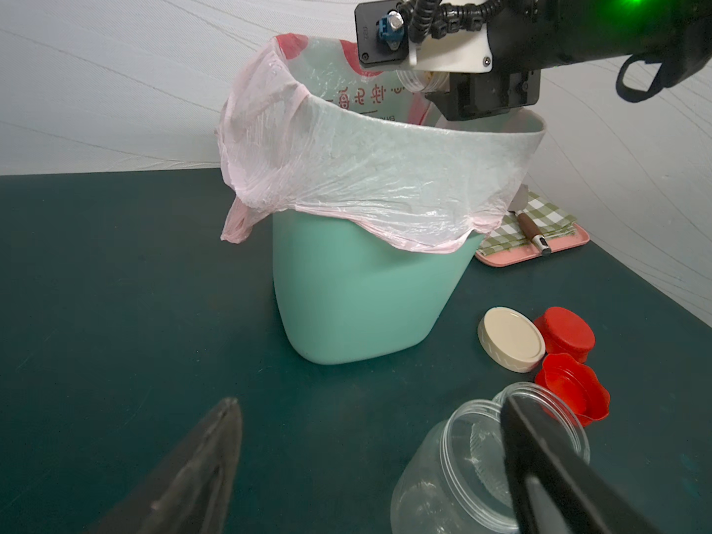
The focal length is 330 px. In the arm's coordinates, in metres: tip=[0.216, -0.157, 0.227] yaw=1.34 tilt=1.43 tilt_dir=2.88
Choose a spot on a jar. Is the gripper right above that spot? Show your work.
Jar: pixel (452, 495)
Going straight down, the gripper lands: below the picture
Gap right in the picture ≈ 0.075 m
Gap up in the picture ≈ 0.027 m
Picture right, in the arm's axes = (cos(yaw), sin(yaw)) = (cos(1.34), sin(1.34)) = (0.229, 0.973)
Picture up, in the arm's axes = (-sin(yaw), cos(yaw)) = (-0.973, 0.229)
Move = gap right · picture right + gap up · picture up = 0.075 · (0.229, 0.973) + 0.027 · (-0.973, 0.229) = (-0.009, 0.079) m
Goal = tip + move = (0.216, -0.157) + (-0.009, 0.079) = (0.207, -0.078) m
Length of the move = √((-0.009)² + 0.079²) = 0.080 m
Lined up (within 0.02 m)? 0.080 ≥ 0.02, so no
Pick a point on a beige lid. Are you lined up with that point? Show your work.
Beige lid: pixel (511, 340)
Going straight down, the gripper lands: below the picture
Gap right in the picture ≈ 0.222 m
Gap up in the picture ≈ 0.213 m
Picture right, in the arm's axes = (cos(yaw), sin(yaw)) = (cos(1.34), sin(1.34)) = (0.229, 0.973)
Picture up, in the arm's axes = (-sin(yaw), cos(yaw)) = (-0.973, 0.229)
Move = gap right · picture right + gap up · picture up = 0.222 · (0.229, 0.973) + 0.213 · (-0.973, 0.229) = (-0.156, 0.265) m
Goal = tip + move = (0.216, -0.157) + (-0.156, 0.265) = (0.060, 0.108) m
Length of the move = √((-0.156)² + 0.265²) = 0.308 m
Lined up (within 0.02 m)? 0.308 ≥ 0.02, so no
